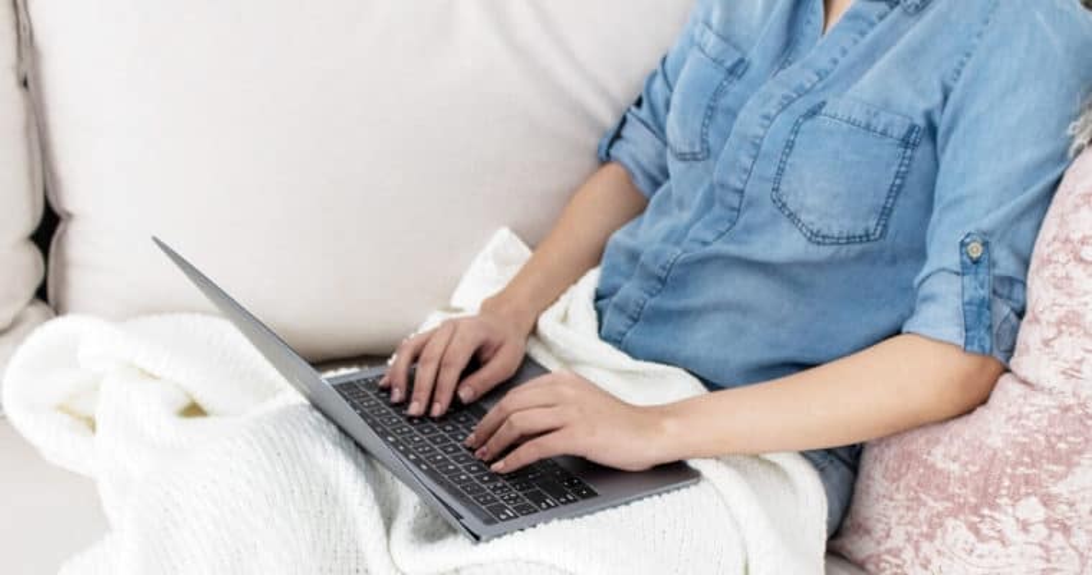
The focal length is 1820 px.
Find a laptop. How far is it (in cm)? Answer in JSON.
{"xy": [441, 440], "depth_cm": 126.0}
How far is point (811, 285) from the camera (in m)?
1.33
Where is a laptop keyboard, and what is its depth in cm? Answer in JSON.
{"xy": [460, 462], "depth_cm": 122.5}
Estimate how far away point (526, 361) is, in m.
1.41
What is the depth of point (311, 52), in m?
1.45
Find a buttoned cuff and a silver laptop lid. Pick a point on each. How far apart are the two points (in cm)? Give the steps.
Buttoned cuff: pixel (970, 305), depth ≈ 120.6 cm
Silver laptop lid: pixel (311, 384), depth ≈ 114.7 cm
Offset in the image plane ≈ 43.3 cm
Depth offset = 120.6 - 114.7 = 5.9 cm
Total distance = √(offset in the image plane² + depth offset²) = √(43.3² + 5.9²) = 43.7 cm
